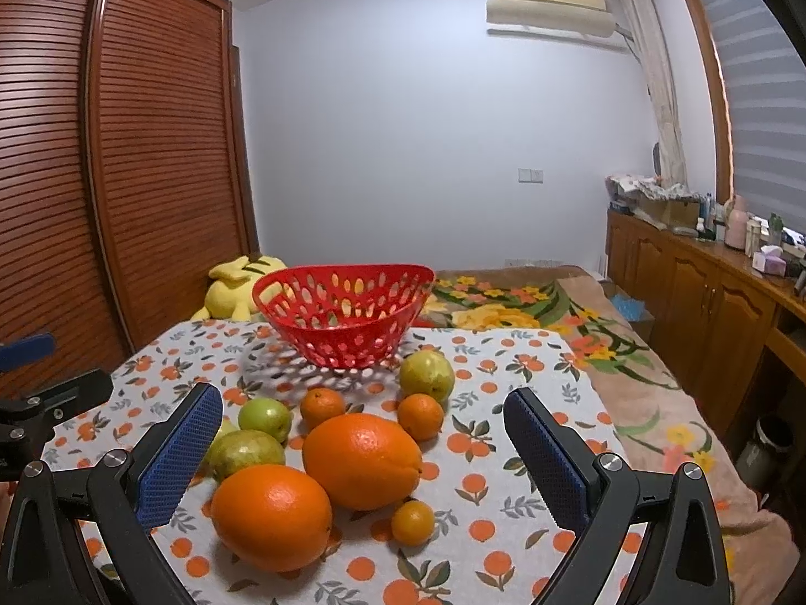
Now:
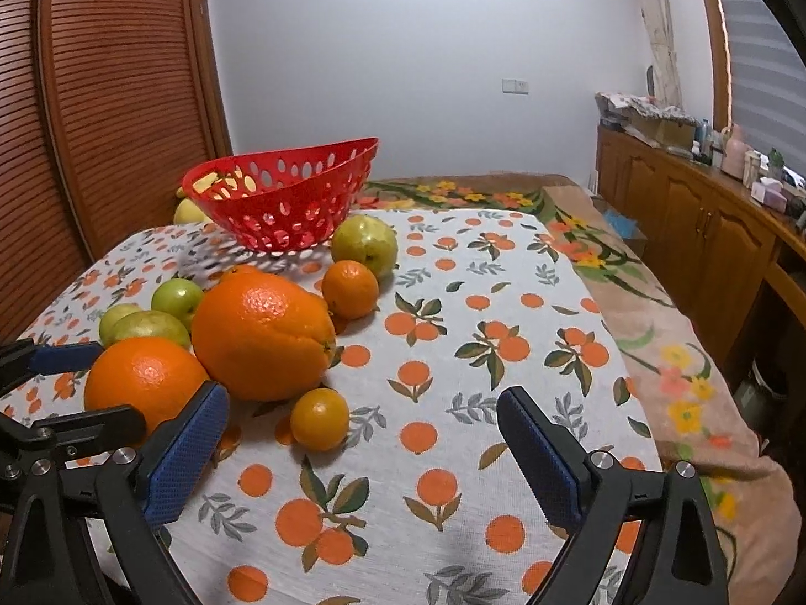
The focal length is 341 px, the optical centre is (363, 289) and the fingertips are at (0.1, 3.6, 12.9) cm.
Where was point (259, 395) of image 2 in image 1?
[365, 507]
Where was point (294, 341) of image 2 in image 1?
[402, 471]
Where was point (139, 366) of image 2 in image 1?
[268, 493]
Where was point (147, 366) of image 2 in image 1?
[275, 492]
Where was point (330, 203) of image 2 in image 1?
[395, 334]
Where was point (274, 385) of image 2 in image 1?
[380, 501]
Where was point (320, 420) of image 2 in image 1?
[417, 524]
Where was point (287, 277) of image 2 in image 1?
[356, 397]
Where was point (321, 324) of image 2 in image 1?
[417, 456]
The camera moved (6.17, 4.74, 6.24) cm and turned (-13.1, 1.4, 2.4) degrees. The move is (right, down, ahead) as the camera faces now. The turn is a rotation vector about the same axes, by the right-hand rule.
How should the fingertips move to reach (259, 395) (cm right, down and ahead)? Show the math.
In image 1: (365, 507)
Lens distortion: too large to triangulate
Depth ~ 18.4 cm
Right of the camera ~ -6.0 cm
Down from the camera ~ 6.2 cm
Offset = (right, down, depth) - fingertips = (-6.0, 6.2, 18.4) - (0.1, 3.6, 12.9) = (-6.1, 2.6, 5.5) cm
Between the fingers? no
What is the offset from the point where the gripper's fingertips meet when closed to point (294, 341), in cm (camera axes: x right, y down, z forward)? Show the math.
In image 1: (402, 471)
Lens distortion: large, but it mostly cancels out here
With the camera's turn undone = (402, 471) rotated by (13.1, -1.4, -2.4) degrees = (396, 379)
Disparity in x = 396 - 294 = 102 px
Pixels from centre = 396 - 363 = 33 px
Depth = (focal length * move right - pixels from centre * move ahead) / disparity = (341 * 6.17 - 33 * 6.24) / 102 = (2103.97 - 205.92) / 102 = 1898.05 / 102 = 18.6 cm
Right of the camera = (x - centre x) * depth / focal length = (294 - 363) * 18.6 / 341 = -3.8 cm
Down from the camera = (y - centre y) * depth / focal length = (341 - 289) * 18.6 / 341 = 2.8 cm
Offset = (right, down, depth) - fingertips = (-3.8, 2.8, 18.6) - (0.1, 3.6, 12.9) = (-3.9, -0.8, 5.7) cm
Between the fingers? no
